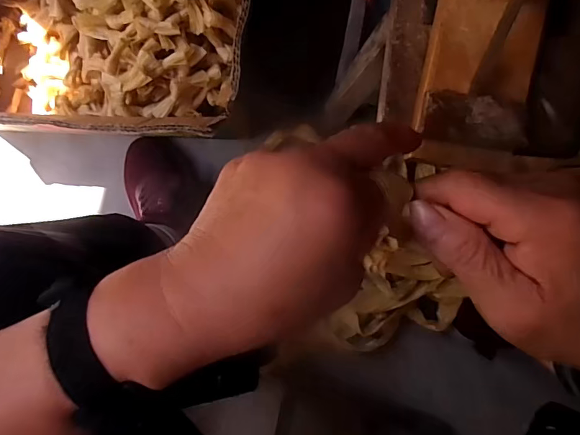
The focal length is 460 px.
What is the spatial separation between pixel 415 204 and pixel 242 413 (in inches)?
24.15

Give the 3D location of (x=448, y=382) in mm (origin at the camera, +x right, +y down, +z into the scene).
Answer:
(214, 227, 701)

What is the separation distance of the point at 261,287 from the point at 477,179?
108 millimetres

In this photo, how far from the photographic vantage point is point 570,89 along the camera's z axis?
31.7cm

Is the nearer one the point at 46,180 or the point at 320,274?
the point at 320,274

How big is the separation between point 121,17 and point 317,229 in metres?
0.45

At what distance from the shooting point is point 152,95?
1.682ft

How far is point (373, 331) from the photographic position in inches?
26.34

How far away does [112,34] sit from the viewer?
49.6 centimetres

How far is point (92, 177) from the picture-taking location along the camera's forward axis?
672 millimetres

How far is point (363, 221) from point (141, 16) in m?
0.42

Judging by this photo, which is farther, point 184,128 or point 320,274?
point 184,128

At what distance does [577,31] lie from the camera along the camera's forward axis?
0.32 metres

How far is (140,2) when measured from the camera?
1.578 ft

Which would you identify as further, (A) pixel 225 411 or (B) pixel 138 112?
(A) pixel 225 411

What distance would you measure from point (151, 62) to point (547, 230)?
41.4 cm

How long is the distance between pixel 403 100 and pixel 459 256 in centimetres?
14.3

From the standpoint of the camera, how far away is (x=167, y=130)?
1.322 feet

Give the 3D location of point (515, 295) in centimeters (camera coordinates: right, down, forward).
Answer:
(8.8, 3.0, 20.1)

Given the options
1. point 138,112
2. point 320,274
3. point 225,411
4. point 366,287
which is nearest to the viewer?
point 320,274

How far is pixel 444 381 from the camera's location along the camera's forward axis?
0.70 metres

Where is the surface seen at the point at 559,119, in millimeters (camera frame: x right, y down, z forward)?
(170, -65, 317)

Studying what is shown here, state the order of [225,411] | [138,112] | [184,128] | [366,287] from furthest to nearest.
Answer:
[225,411], [366,287], [138,112], [184,128]
